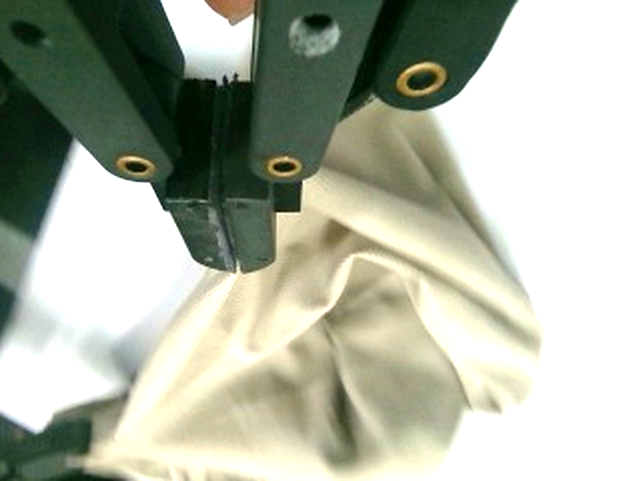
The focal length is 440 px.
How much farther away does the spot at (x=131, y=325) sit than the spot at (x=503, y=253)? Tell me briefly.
About 99 millimeters.
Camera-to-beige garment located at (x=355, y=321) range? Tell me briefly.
It's about 209 millimeters away.
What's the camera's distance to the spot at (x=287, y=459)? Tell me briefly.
Somewhere near 203 millimeters.
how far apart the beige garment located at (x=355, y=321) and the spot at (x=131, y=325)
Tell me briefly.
Straight line: 173 millimeters.
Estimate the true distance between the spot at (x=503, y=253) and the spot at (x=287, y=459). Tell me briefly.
Roughly 136 millimeters.
